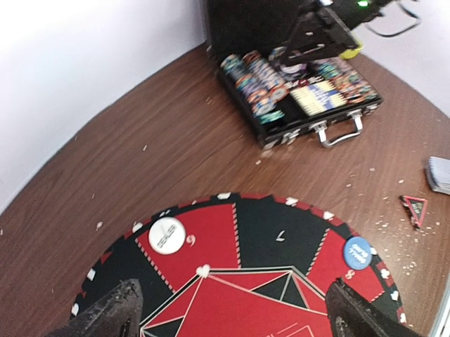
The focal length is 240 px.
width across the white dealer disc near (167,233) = 4.9 centimetres
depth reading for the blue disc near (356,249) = 29.4 centimetres
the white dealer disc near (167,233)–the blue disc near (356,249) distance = 26.3 centimetres
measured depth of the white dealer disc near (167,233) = 29.2 centimetres
